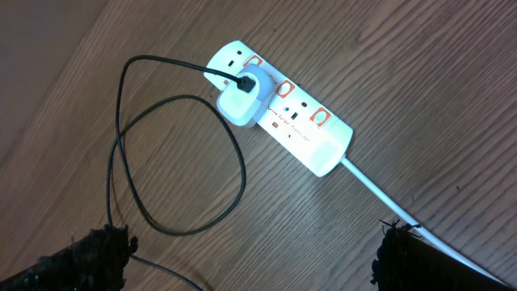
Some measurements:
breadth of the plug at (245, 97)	2.6 inches
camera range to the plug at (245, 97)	11.4 inches
